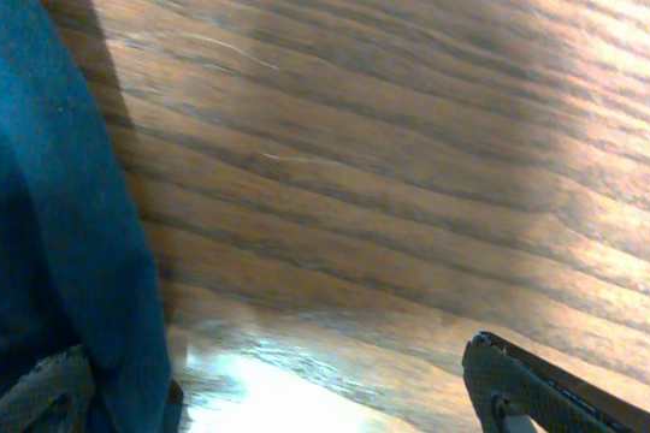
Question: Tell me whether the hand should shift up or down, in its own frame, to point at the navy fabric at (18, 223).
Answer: up

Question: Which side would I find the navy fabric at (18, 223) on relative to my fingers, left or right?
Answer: left

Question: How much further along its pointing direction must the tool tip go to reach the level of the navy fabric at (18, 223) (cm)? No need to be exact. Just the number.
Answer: 1

